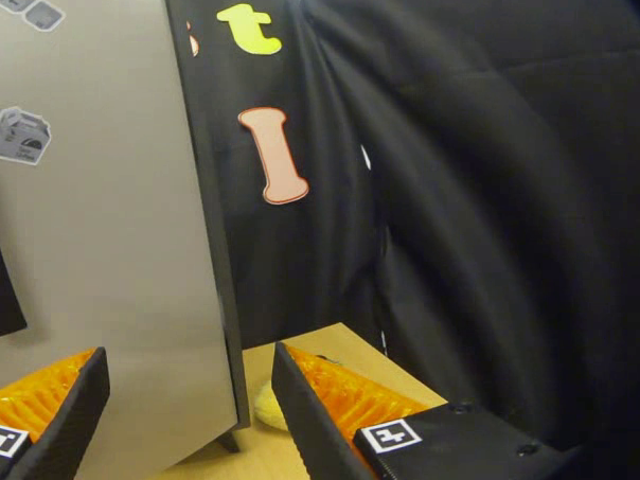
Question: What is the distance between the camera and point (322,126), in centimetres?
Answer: 104.5 cm.

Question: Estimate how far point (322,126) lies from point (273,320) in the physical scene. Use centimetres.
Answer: 69.2 cm.

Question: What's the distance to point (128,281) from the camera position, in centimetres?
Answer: 24.2 cm.

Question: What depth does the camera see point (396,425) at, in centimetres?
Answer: 8.6 cm.

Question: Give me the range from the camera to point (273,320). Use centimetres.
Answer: 93.5 cm.

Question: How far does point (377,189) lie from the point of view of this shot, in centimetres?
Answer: 107.8 cm.

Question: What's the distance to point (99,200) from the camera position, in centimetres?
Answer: 20.9 cm.

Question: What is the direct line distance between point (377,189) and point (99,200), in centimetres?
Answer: 95.0 cm.

